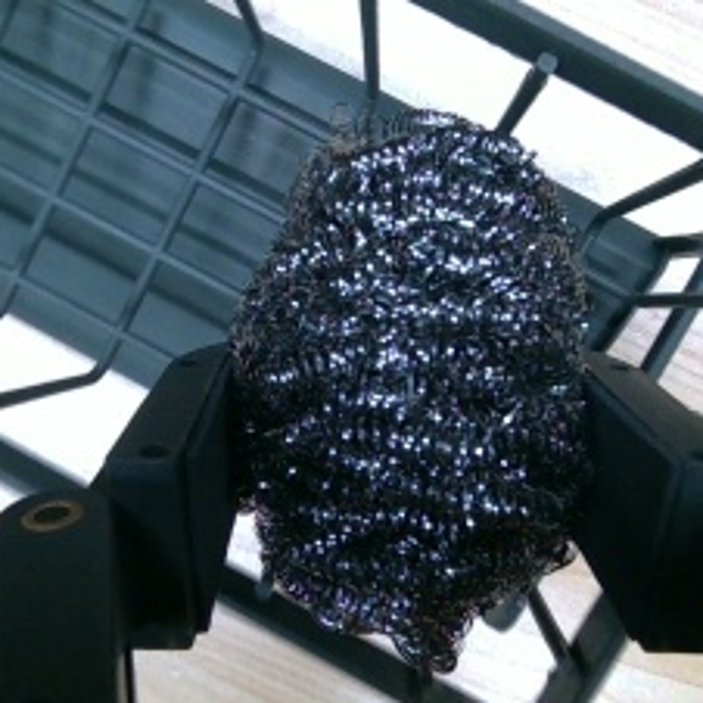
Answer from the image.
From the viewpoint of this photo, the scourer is 7.0 cm away.
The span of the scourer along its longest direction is 6.2 cm.
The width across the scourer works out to 4.0 cm.
